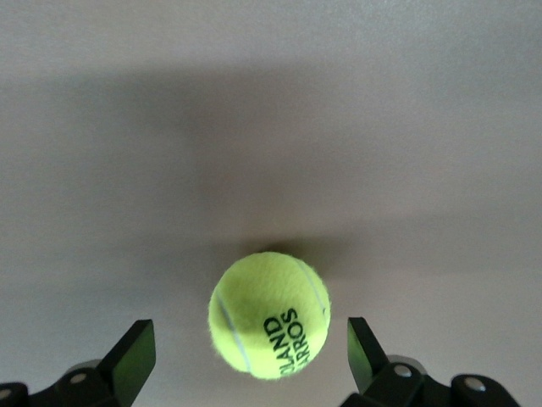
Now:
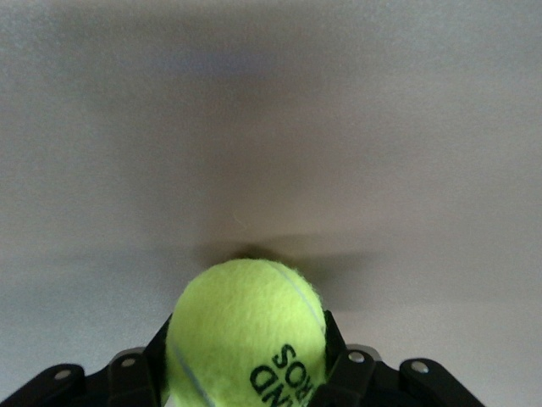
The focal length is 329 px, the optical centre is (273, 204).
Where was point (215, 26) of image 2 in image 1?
[274, 96]
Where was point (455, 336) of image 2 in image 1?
[437, 323]
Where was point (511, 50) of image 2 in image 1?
[459, 116]
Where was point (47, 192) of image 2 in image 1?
[143, 200]
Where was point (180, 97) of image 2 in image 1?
[247, 139]
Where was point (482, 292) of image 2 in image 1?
[455, 286]
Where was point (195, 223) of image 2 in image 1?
[245, 225]
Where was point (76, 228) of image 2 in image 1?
[158, 227]
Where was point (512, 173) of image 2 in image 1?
[468, 195]
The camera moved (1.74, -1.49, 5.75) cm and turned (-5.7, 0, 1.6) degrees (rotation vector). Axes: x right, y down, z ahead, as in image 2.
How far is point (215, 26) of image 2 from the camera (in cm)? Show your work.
In image 1: (274, 96)
Lens distortion: small
With the camera's turn undone = (274, 96) rotated by (5.7, 0, -1.6) degrees = (270, 58)
Disparity in x = 270 - 215 = 55 px
Pixels from centre = 270 - 273 = -3 px
Depth = (focal length · move right - pixels from centre · move ahead) / disparity = (329 · 1.74 - (-3) · 5.75) / 55 = (572.46 - (-17.25)) / 55 = 589.71 / 55 = 10.7 cm
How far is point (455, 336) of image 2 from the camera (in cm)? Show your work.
In image 1: (437, 323)
Lens distortion: small
With the camera's turn undone = (437, 323) rotated by (5.7, 0, -1.6) degrees = (435, 283)
Disparity in y = 283 - 336 = -53 px
Pixels from centre = 283 - 204 = 79 px
Depth = (focal length · move down - pixels from centre · move ahead) / disparity = (329 · (-1.49) - 79 · 5.75) / (-53) = (-490.21 - 454.25) / (-53) = -944.46 / (-53) = 17.8 cm
